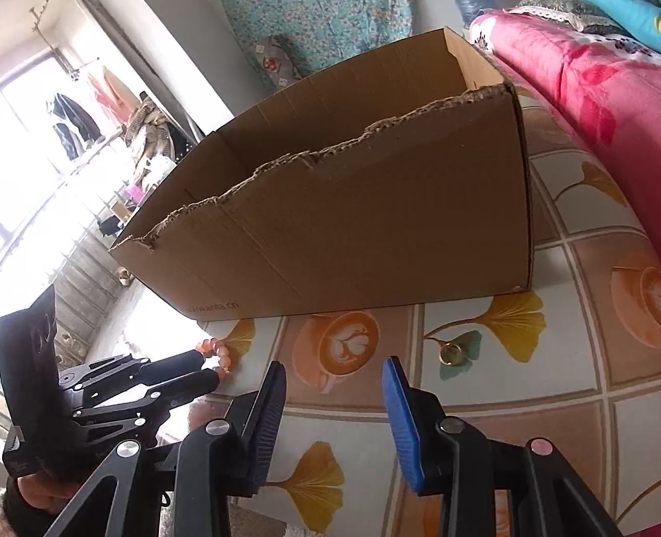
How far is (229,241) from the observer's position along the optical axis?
0.17 m

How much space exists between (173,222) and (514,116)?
0.17 m

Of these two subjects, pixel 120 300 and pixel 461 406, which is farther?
pixel 120 300

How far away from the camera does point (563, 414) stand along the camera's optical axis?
0.10 meters

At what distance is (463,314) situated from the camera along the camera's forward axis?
0.16m

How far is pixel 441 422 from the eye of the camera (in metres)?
0.07

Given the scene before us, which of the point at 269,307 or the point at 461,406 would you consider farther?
the point at 269,307

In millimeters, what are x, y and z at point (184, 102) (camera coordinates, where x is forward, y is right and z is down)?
(1604, -913, -1068)

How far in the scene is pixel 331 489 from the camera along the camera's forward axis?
0.13 metres

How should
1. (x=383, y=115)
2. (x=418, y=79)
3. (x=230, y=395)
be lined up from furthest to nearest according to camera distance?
(x=383, y=115) → (x=418, y=79) → (x=230, y=395)

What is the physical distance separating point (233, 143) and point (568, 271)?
0.37m

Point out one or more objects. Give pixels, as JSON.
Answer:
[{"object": "ring", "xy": [451, 353]}]

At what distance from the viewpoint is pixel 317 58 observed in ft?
5.82

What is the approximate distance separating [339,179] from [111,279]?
270.4cm

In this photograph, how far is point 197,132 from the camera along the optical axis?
1.78 m

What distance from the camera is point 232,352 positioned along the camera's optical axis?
9.08 inches

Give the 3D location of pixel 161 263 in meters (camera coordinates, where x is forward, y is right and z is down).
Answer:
(0.206, -0.125, -0.006)

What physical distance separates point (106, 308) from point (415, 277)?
266.9 cm
